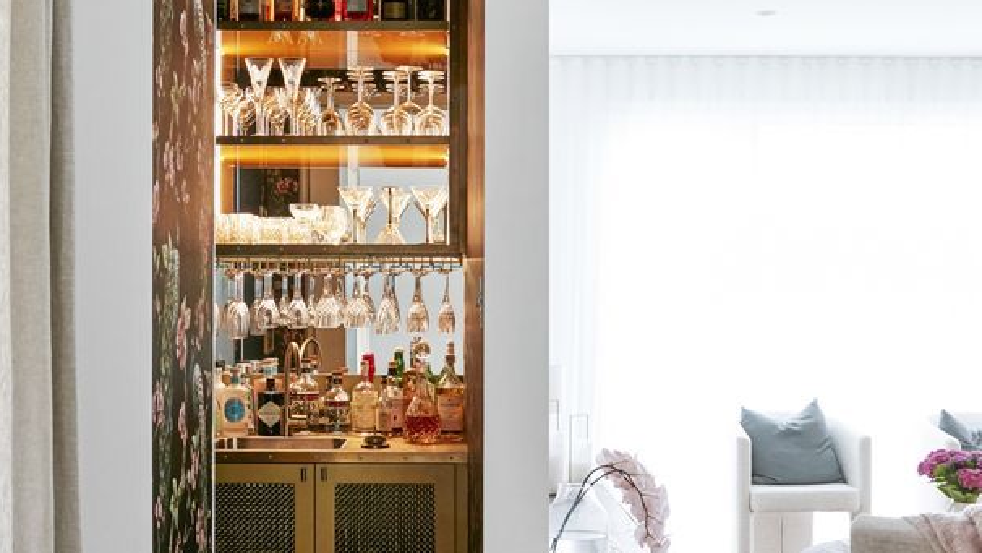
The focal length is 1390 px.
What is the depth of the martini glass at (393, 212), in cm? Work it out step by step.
Endpoints: (395, 186), (393, 245)
Real span ≈ 17.8 cm
Apparent span = √((395 − 393)² + (245 − 186)²) = 59 px
Distance from the camera = focal length × real span ÷ apparent span = 1390 × 17.8 ÷ 59 = 419.4 cm
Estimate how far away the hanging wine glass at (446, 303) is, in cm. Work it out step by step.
Endpoints: (448, 271), (448, 338)
Real span ≈ 21.2 cm
Apparent span = 338 − 271 = 67 px
Distance from the camera = focal length × real span ÷ apparent span = 1390 × 21.2 ÷ 67 = 439.8 cm
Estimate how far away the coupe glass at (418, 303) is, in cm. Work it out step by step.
Endpoints: (418, 276), (417, 336)
Real span ≈ 19.1 cm
Apparent span = √((418 − 417)² + (336 − 276)²) = 60 px
Distance from the camera = focal length × real span ÷ apparent span = 1390 × 19.1 ÷ 60 = 442.5 cm
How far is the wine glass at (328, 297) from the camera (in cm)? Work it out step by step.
Endpoints: (328, 272), (328, 328)
Real span ≈ 17.7 cm
Apparent span = 328 − 272 = 56 px
Distance from the camera = focal length × real span ÷ apparent span = 1390 × 17.7 ÷ 56 = 439.3 cm
